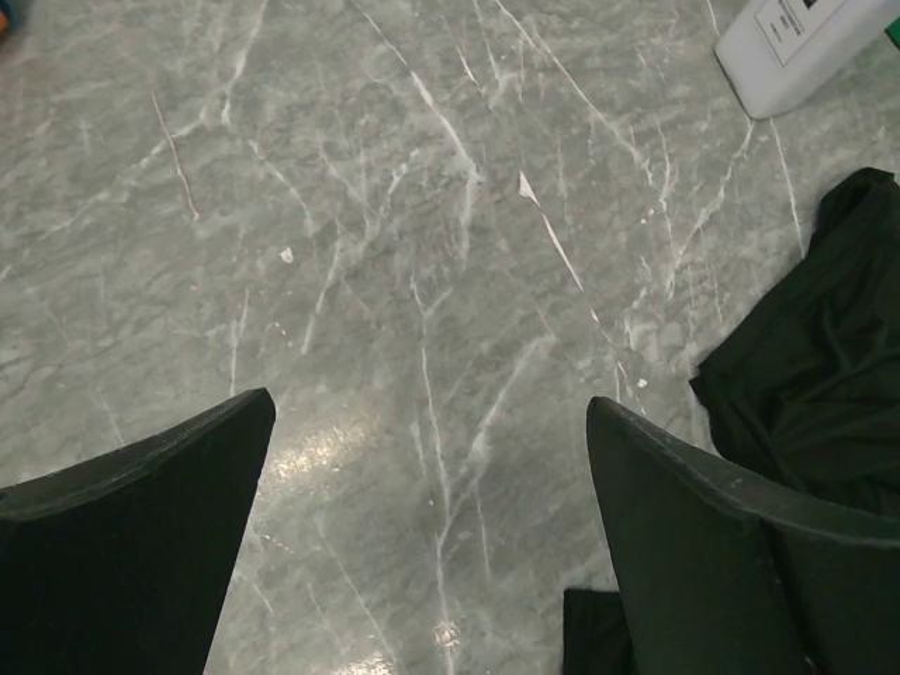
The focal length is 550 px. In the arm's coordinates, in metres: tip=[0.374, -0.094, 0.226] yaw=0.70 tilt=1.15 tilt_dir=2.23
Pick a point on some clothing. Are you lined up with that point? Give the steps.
Clothing: at (798, 390)
Where the gripper would land, going straight down: (407, 456)
Error right in the picture: about 0.263 m
Error up in the picture: about 0.048 m
Picture right, in the arm's axes = (cos(yaw), sin(yaw)) = (cos(0.70), sin(0.70)) = (0.765, 0.644)
Picture up, in the arm's axes = (-sin(yaw), cos(yaw)) = (-0.644, 0.765)
Move = error right * picture right + error up * picture up = 0.263 * (0.765, 0.644) + 0.048 * (-0.644, 0.765) = (0.170, 0.206) m
New position = tip + move = (0.374, -0.094) + (0.170, 0.206) = (0.544, 0.112) m
Length of the move = sqrt(0.170^2 + 0.206^2) = 0.267 m
Lined up (within 0.02 m)? 0.267 >= 0.02, so no
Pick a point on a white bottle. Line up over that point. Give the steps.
White bottle: at (782, 48)
Where the gripper would land, going straight down: (407, 456)
Error right in the picture: about 0.254 m
Error up in the picture: about 0.284 m
Picture right, in the arm's axes = (cos(yaw), sin(yaw)) = (cos(0.70), sin(0.70)) = (0.765, 0.644)
Picture up, in the arm's axes = (-sin(yaw), cos(yaw)) = (-0.644, 0.765)
Move = error right * picture right + error up * picture up = 0.254 * (0.765, 0.644) + 0.284 * (-0.644, 0.765) = (0.011, 0.381) m
New position = tip + move = (0.374, -0.094) + (0.011, 0.381) = (0.385, 0.287) m
Length of the move = sqrt(0.011^2 + 0.381^2) = 0.381 m
Lined up to begin with (within 0.02 m)? 0.381 >= 0.02, so no
